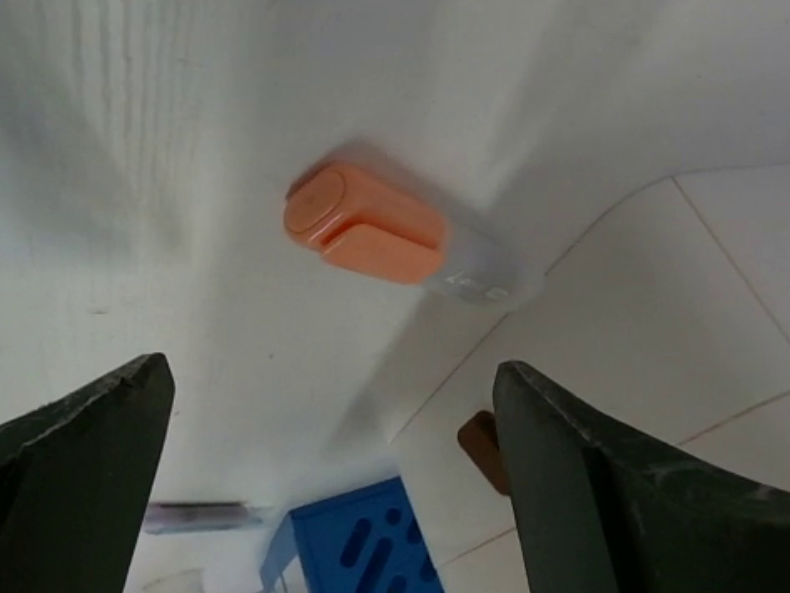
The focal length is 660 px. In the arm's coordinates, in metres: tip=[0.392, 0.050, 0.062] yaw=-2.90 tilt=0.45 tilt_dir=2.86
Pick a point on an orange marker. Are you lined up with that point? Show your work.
Orange marker: pixel (376, 226)
Spot straight below the gripper: (266, 213)
Error right in the image ≈ 0.023 m
Error up in the image ≈ 0.003 m
Image right, in the arm's axes = (cos(yaw), sin(yaw)) = (cos(-2.90), sin(-2.90)) = (-0.971, -0.239)
Image up, in the arm's axes = (-sin(yaw), cos(yaw)) = (0.239, -0.971)
Move = error right * image right + error up * image up = 0.023 * (-0.971, -0.239) + 0.003 * (0.239, -0.971) = (-0.022, -0.008) m
New position = tip + move = (0.392, 0.050) + (-0.022, -0.008) = (0.370, 0.042) m
Distance to move = sqrt((-0.022)^2 + (-0.008)^2) = 0.023 m
Lined up (within 0.02 m)? 0.023 >= 0.02, so no
